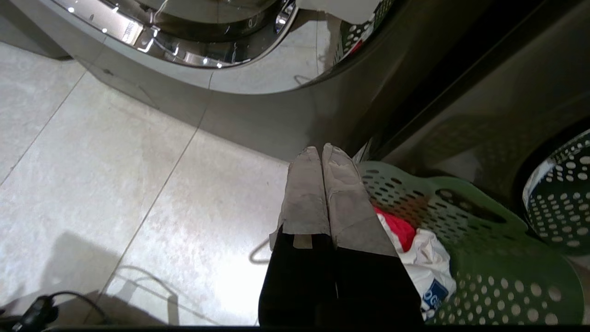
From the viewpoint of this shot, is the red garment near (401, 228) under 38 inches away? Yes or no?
yes
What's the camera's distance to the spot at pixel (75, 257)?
26.3 inches
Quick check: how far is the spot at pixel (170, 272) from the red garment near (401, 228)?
20.4 inches
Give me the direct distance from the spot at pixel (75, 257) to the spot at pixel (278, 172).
19.6 inches
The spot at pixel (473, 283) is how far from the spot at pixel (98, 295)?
31.4 inches
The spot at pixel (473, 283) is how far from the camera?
24.0 inches
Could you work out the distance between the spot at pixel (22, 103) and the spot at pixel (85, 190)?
11.3 inches
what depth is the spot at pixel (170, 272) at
26.6 inches
